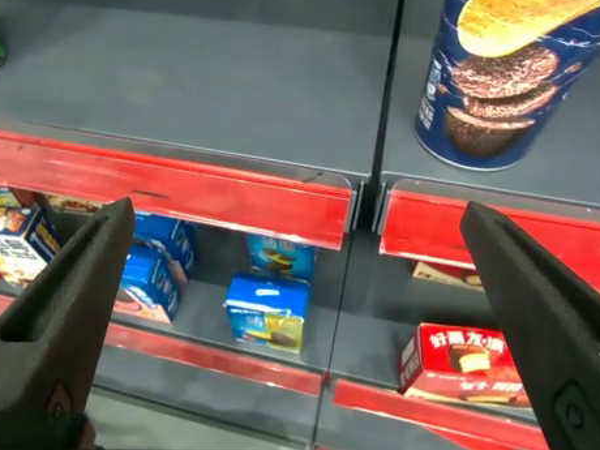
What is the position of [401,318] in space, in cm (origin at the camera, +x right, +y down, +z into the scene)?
(14.6, 13.7, 63.3)

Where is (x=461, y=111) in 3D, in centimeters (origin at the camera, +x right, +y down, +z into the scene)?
(8.7, -6.2, 24.0)

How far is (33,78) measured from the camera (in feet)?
0.981

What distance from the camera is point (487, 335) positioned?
507 mm

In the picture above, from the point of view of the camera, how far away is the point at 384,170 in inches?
10.38

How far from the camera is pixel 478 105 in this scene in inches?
9.12

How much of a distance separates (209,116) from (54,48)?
14.8cm

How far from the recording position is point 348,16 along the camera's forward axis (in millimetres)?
352

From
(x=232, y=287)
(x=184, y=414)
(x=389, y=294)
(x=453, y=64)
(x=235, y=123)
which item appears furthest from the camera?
(x=184, y=414)

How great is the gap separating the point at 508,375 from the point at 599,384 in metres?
0.470

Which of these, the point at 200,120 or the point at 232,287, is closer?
the point at 200,120

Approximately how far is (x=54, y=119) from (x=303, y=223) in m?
0.181

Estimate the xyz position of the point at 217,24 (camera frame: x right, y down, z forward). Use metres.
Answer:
(-0.067, -0.161, 0.341)

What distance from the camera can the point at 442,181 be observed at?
0.258 meters

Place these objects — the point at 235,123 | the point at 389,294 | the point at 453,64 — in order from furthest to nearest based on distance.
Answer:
the point at 389,294 > the point at 235,123 > the point at 453,64

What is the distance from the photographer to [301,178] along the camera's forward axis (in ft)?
0.872

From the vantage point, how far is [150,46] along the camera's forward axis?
1.061 ft

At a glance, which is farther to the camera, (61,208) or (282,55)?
(61,208)

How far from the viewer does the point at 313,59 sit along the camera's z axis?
1.047 ft

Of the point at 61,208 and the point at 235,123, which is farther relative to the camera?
the point at 61,208

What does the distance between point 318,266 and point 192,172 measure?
1.426 ft

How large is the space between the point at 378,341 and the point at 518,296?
0.540 meters

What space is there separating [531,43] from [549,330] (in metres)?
0.159
